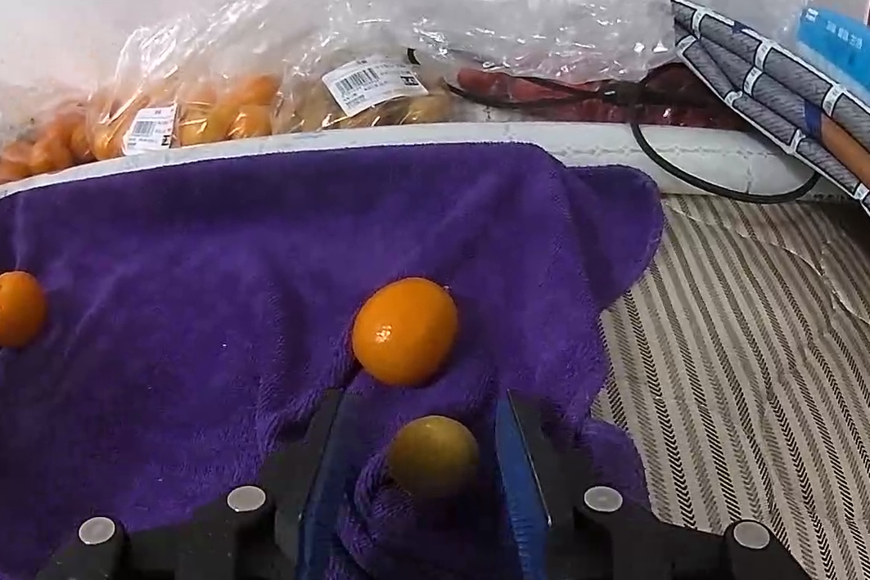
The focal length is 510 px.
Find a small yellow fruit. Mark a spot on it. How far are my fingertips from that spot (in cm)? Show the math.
Where the fingertips would meet: pixel (427, 414), depth ~ 12.9 cm
Small yellow fruit: pixel (433, 456), depth ~ 12.3 cm
Forward = object depth - fingertip depth = 12.3 - 12.9 = -0.6 cm
Right of the fingertips ~ 0.1 cm
Down from the fingertips ~ 1.0 cm
Distance = sqrt(forward**2 + right**2 + down**2) = sqrt((-0.6)**2 + 0.1**2 + 1.0**2) = 1.2 cm
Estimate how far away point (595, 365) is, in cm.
12.6
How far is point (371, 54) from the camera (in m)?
0.284
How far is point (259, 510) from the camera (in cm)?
7.4
